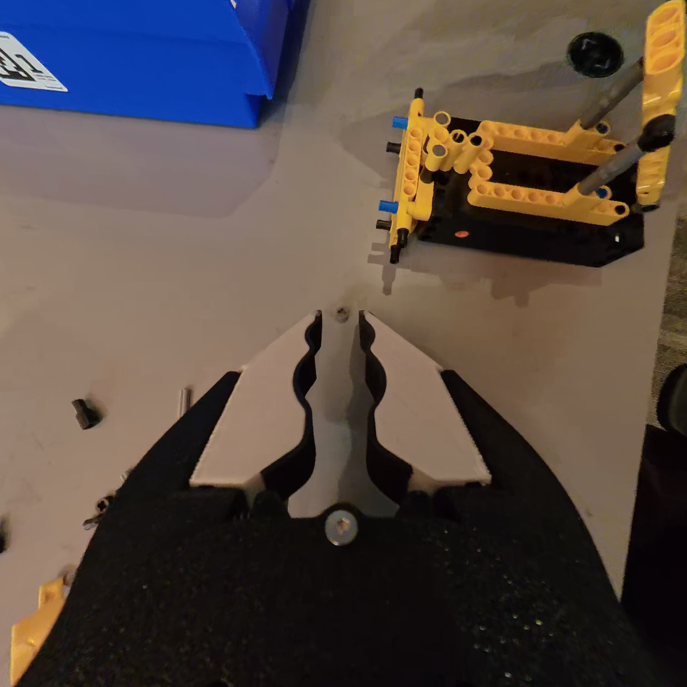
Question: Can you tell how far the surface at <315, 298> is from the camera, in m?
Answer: 0.166

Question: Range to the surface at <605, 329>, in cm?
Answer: 15.7

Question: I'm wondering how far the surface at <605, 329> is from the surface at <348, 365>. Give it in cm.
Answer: 14.2

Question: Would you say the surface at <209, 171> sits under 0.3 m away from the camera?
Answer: Yes.

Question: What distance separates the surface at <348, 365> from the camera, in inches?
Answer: 6.3

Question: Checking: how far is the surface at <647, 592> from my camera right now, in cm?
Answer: 21.9

